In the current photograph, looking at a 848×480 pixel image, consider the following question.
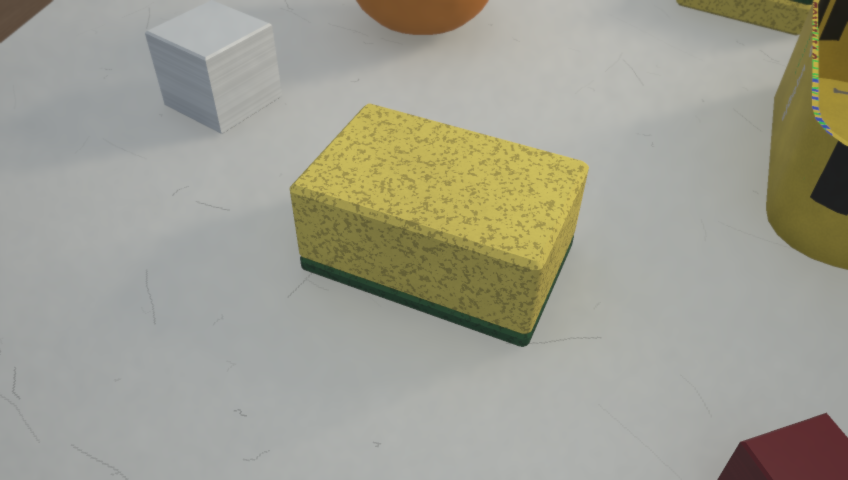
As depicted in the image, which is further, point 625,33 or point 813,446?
point 625,33

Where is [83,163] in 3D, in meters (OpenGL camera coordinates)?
(-0.146, 0.033, -0.311)

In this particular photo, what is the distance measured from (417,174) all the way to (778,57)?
0.247 metres

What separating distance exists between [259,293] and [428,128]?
0.280 ft

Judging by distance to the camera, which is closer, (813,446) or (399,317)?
(813,446)

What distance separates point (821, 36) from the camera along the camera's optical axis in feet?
1.141

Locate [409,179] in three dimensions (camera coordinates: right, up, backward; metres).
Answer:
(-0.005, 0.020, -0.243)

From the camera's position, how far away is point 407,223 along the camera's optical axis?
22.9cm

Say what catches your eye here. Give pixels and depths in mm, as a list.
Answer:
- block [215, 65]: 306 mm

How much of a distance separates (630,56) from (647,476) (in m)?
0.243

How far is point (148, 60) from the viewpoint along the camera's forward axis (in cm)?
37.3

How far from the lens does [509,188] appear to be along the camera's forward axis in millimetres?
241

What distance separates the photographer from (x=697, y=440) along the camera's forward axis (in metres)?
0.219

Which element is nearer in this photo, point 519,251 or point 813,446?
point 813,446

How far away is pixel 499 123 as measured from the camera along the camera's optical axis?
337 mm

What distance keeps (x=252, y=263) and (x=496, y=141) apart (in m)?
0.101

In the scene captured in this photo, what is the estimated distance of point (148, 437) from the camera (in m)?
0.217

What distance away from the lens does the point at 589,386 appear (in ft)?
0.763
